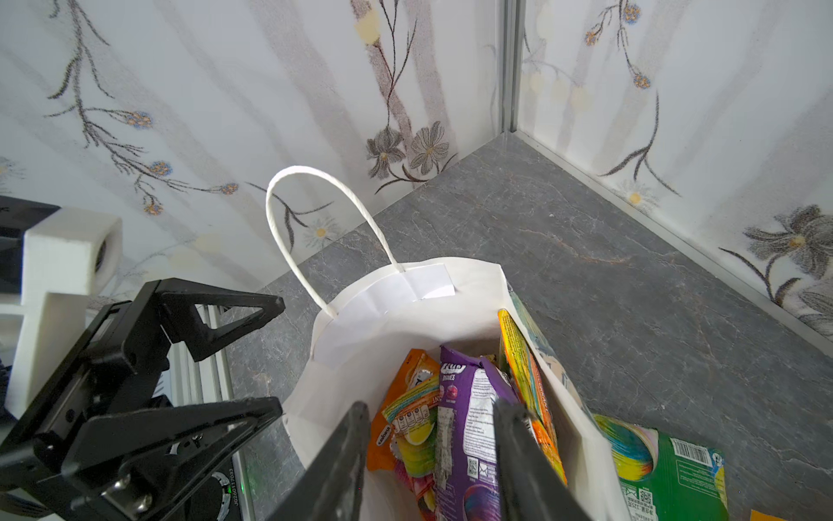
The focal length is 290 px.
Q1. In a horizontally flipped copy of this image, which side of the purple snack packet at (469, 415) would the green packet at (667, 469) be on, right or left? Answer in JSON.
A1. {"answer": "left"}

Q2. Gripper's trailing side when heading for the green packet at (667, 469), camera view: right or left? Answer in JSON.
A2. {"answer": "left"}

